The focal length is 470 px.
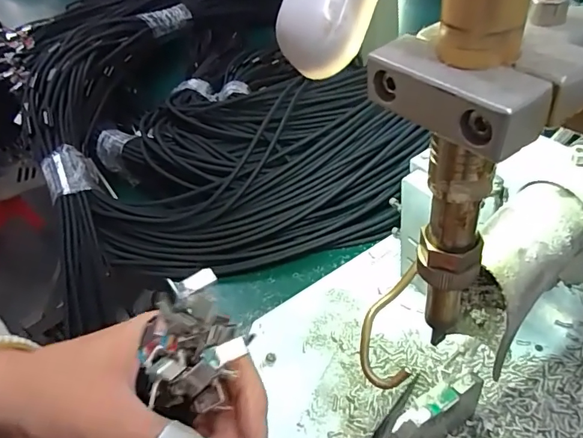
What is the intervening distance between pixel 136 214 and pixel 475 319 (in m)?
0.28

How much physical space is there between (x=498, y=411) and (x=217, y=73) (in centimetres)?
47.0

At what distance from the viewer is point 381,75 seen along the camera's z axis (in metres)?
0.11

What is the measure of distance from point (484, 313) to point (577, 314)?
0.405 feet

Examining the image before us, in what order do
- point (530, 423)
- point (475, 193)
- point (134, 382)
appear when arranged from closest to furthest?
point (475, 193)
point (134, 382)
point (530, 423)

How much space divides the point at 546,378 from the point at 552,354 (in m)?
0.02

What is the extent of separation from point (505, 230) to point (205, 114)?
0.31 metres

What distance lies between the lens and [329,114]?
1.299 feet

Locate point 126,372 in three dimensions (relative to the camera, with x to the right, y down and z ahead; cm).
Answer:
(-6.8, 6.3, 19.5)

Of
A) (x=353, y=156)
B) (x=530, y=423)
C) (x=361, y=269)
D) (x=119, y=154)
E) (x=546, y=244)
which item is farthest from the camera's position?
(x=119, y=154)

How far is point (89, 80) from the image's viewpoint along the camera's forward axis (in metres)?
0.46

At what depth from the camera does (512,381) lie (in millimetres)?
253

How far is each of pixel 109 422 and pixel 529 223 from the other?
177 mm

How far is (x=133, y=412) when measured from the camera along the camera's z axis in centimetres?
18.6

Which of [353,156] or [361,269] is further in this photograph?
[353,156]

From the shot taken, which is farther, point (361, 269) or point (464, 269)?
point (361, 269)

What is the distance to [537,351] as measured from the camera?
265 mm

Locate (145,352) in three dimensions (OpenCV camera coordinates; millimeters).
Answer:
(-59, 54, 191)

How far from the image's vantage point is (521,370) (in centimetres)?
25.7

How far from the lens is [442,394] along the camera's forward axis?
21.3 centimetres

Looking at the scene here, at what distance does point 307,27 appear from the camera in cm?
11.8

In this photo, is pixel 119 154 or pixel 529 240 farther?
pixel 119 154

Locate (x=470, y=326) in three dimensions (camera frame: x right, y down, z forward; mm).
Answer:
(77, 46, 201)
